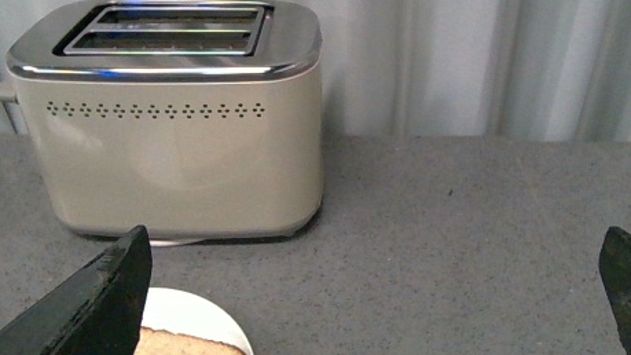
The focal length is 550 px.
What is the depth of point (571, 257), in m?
0.48
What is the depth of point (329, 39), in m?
0.63
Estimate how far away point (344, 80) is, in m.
0.64
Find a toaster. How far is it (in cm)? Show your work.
Position in the image: (173, 112)
Edges: (25, 120), (320, 120)
Apparent size = 320 − 25 = 295 px
Real size ≈ 23.7 cm
Distance from the camera = focal length × real size / apparent size = 550 × 23.7 / 295 = 44.2 cm
